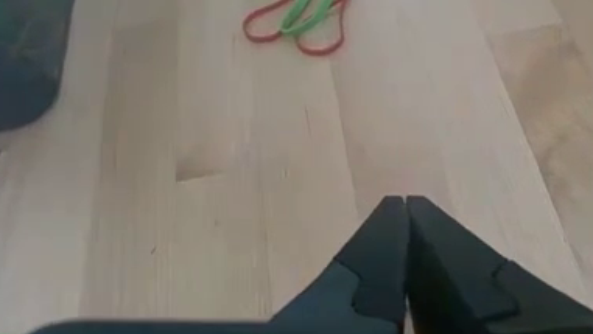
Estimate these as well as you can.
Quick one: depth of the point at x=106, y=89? 32.6 cm
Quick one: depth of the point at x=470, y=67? 27.7 cm
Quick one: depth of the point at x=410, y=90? 27.8 cm
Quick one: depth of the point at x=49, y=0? 34.0 cm
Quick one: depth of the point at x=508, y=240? 22.5 cm
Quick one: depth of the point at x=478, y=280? 6.9 cm
